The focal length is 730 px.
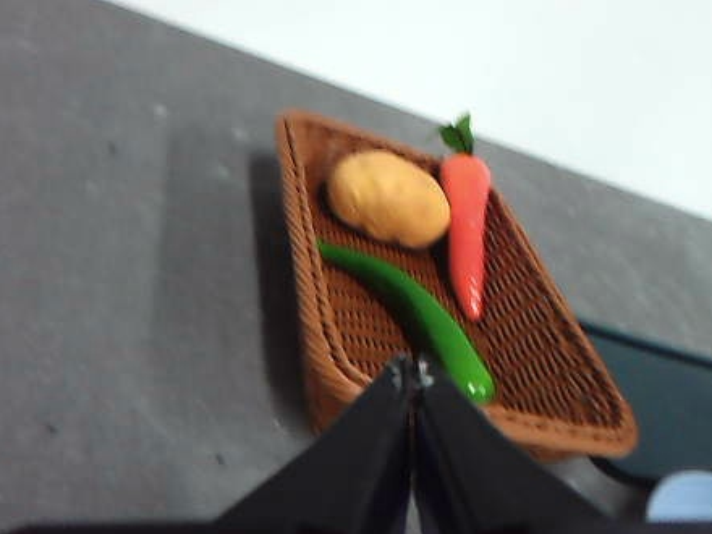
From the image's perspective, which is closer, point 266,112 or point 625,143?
point 266,112

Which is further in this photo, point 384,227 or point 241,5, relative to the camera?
point 241,5

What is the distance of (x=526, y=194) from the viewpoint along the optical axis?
0.780m

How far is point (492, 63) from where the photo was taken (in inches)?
32.25

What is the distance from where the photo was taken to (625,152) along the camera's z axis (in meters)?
0.932

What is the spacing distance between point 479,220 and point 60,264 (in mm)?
282

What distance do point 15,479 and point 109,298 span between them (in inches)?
4.50

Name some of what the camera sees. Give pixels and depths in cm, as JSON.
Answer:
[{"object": "wicker basket", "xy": [562, 377], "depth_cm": 44.0}, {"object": "pepper", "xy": [408, 305], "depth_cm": 44.8}]

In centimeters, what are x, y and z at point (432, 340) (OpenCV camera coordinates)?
(4.4, 4.2, 42.3)

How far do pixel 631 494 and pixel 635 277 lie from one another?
12.88 inches

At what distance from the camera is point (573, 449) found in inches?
14.11

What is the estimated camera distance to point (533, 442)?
349mm

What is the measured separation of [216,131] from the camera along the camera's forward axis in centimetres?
58.6

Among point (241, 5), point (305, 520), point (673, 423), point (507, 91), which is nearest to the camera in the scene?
point (305, 520)

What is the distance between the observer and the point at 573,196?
843mm

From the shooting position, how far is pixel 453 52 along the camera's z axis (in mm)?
802

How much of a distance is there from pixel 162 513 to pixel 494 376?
0.232m

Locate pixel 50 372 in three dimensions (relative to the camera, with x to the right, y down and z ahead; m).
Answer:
(-0.134, 0.046, 0.339)
